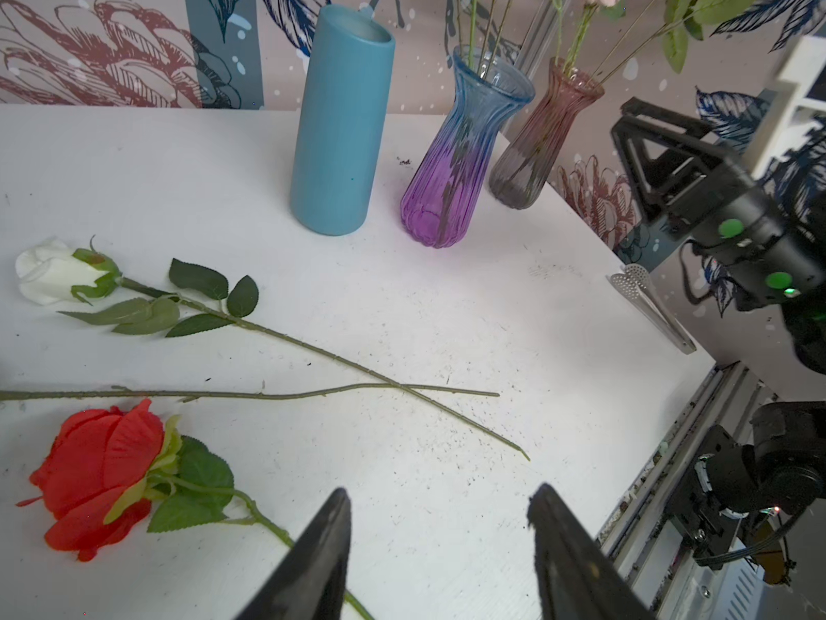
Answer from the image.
Q1. Splitting the photo into two halves along a vertical line through the gripper, is the plain blue vase missing from the left or right part?
A. right
B. left
A1. A

Q2. With y pointing up, when moving the mouse from the red rose at (108, 444) to the plain blue vase, is the vertical offset negative or positive?
A. negative
B. positive
A2. B

Q3. Would shifting the red rose at (108, 444) to the left, in the camera's view, reduce its clearance from the plain blue vase?
A. no
B. yes
A3. A

Q4. To push the red rose at (108, 444) off the farther of the photo's left and right edges, which side of it do I poke, right or left?
A. left
B. right
A4. A

Q5. First claim: the red rose at (108, 444) is not nearer the camera than the plain blue vase. Second claim: the plain blue vase is not nearer the camera than the red rose at (108, 444). Which is accurate, the first claim or the second claim?
A. the first claim
B. the second claim
A5. B

Q6. If the photo is cropped starting at the lower edge, would the red rose at (108, 444) be removed before the plain blue vase?
A. no
B. yes
A6. B

